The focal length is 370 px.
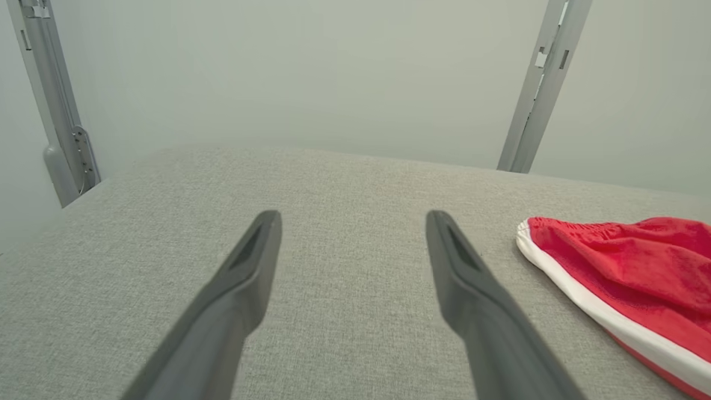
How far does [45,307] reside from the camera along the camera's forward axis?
23.9cm

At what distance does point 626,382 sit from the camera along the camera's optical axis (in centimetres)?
23.1

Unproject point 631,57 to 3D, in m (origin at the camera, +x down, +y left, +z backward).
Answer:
(-0.270, -0.523, -0.701)

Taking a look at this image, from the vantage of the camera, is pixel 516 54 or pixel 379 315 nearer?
pixel 379 315

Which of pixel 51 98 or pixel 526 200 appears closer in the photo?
pixel 526 200

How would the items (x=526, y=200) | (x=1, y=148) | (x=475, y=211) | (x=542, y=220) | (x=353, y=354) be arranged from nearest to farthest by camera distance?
(x=353, y=354), (x=542, y=220), (x=475, y=211), (x=526, y=200), (x=1, y=148)

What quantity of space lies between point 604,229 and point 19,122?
0.885 m

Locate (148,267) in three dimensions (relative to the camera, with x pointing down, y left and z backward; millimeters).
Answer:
(53, 162, -276)

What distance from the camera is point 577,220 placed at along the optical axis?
1.282 feet

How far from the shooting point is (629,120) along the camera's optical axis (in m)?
0.760

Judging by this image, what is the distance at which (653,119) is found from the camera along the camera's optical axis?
2.478ft

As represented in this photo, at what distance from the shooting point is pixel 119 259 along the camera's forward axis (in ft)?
0.928

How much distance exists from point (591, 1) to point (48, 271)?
0.874 m

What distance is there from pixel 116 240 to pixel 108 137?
67.5 centimetres

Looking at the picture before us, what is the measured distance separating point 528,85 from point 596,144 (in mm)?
207

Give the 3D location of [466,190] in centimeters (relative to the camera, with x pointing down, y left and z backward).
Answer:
(-1.1, -12.8, -43.0)

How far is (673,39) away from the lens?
2.229ft

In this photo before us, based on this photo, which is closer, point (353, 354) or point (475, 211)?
point (353, 354)

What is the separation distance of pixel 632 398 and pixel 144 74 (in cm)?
90.4

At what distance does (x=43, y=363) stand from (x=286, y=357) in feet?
0.485

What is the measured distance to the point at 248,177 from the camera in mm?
412

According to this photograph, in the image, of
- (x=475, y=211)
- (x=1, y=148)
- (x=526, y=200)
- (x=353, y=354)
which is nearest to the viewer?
(x=353, y=354)

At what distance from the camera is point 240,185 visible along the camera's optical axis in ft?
1.303
